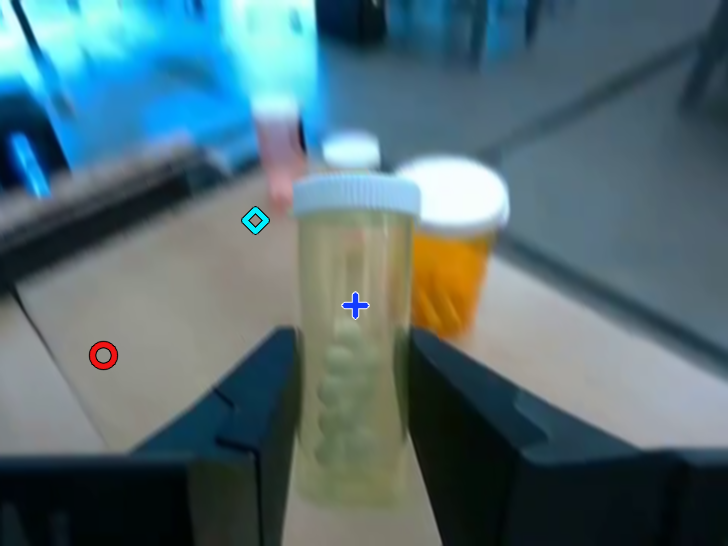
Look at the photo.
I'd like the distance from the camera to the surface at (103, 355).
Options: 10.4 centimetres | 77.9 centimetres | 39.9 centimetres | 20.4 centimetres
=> 20.4 centimetres
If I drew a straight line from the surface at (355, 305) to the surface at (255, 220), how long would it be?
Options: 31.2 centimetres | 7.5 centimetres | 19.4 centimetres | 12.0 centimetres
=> 19.4 centimetres
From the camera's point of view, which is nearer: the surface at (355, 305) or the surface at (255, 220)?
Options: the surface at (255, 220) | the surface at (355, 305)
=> the surface at (355, 305)
